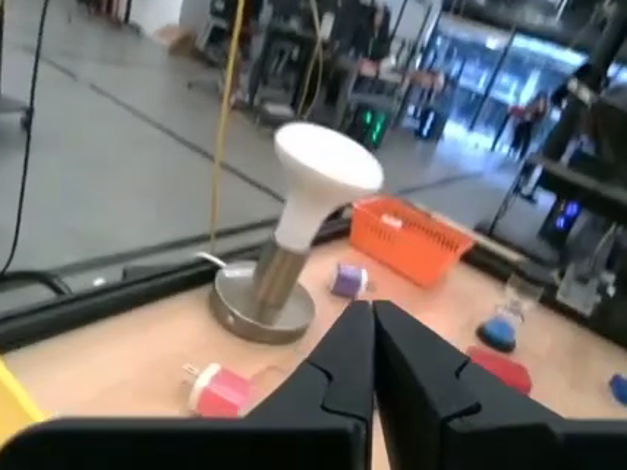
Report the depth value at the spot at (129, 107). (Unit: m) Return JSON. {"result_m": 3.597}
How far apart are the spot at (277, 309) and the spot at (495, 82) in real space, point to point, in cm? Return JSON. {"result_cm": 464.8}
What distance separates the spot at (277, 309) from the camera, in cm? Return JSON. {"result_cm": 43.1}
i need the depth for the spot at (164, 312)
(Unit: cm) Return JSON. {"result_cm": 40.8}
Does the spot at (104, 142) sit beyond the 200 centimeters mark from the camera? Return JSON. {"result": true}
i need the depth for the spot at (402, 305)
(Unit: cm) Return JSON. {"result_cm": 55.3}
